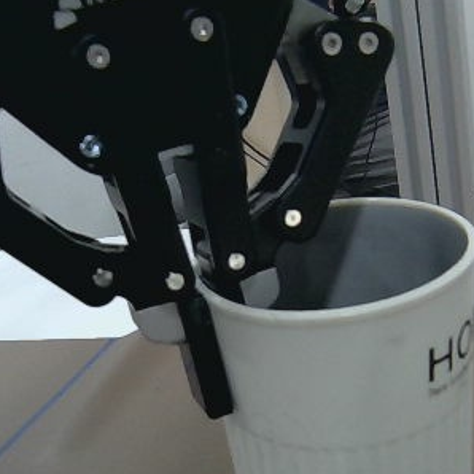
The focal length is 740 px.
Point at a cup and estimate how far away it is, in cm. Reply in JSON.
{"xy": [350, 422], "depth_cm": 20.1}
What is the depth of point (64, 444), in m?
0.699
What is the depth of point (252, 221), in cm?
19.6
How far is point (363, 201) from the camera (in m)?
0.240
